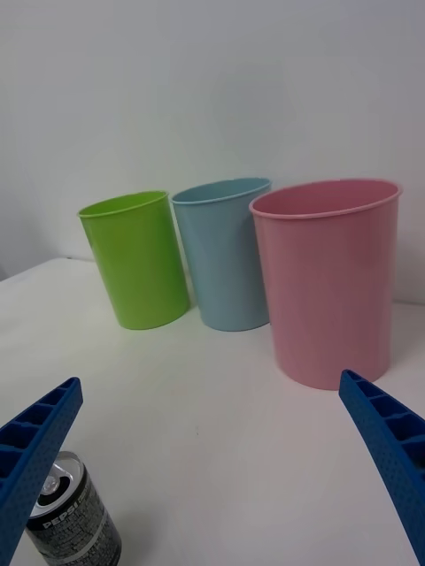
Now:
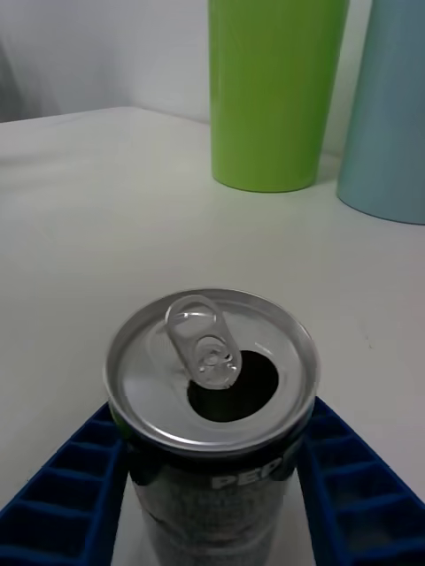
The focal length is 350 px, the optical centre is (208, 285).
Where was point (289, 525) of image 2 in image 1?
[137, 545]
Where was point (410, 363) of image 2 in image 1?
[216, 437]
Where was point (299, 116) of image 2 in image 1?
[158, 278]
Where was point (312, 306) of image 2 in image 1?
[169, 414]
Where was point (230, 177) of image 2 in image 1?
[127, 322]
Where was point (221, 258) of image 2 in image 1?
[118, 394]
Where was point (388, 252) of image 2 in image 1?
[223, 359]
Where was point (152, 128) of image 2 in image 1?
[76, 280]
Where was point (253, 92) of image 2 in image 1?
[124, 273]
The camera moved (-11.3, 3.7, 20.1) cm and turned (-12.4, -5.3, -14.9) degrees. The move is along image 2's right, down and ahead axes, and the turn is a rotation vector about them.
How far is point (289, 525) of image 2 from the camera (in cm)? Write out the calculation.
Match in image 1: (137, 545)
Lens distortion: too large to triangulate
Depth by eye ≈ 14.3 cm
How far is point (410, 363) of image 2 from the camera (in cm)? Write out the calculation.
Match in image 1: (216, 437)
Lens distortion: small
Corrected for the turn = (216, 437) rotated by (12.4, 5.3, 14.9) degrees = (219, 356)
Parallax in x = 219 − 410 = -191 px
Pixels from centre = 219 − 208 = 11 px
Depth = (focal length × move right − pixels from centre × move ahead) ÷ parallax = (350 × (-11.3) − 11 × 20.1) ÷ (-191) = (-3955 − 221.1) ÷ (-191) = -4176.1 ÷ (-191) = 21.9 cm
